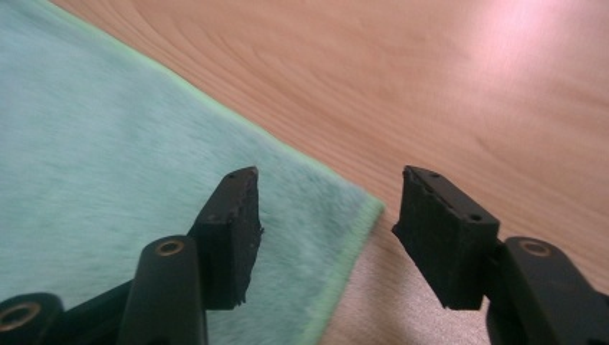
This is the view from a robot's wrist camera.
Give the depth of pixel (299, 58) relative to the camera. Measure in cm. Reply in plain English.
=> Pixel (299, 58) lies at roughly 16.4 cm from the camera.
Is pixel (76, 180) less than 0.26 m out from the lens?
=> Yes.
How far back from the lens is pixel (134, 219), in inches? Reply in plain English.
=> Pixel (134, 219) sits 4.8 in from the camera.
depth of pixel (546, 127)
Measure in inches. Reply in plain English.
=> Looking through the camera, pixel (546, 127) is about 5.7 in away.
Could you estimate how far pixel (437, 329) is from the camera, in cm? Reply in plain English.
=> Looking through the camera, pixel (437, 329) is about 10.3 cm away.
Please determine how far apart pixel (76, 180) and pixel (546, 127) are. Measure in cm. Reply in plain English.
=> Measured in 3D, the distance from pixel (76, 180) to pixel (546, 127) is 20.9 cm.
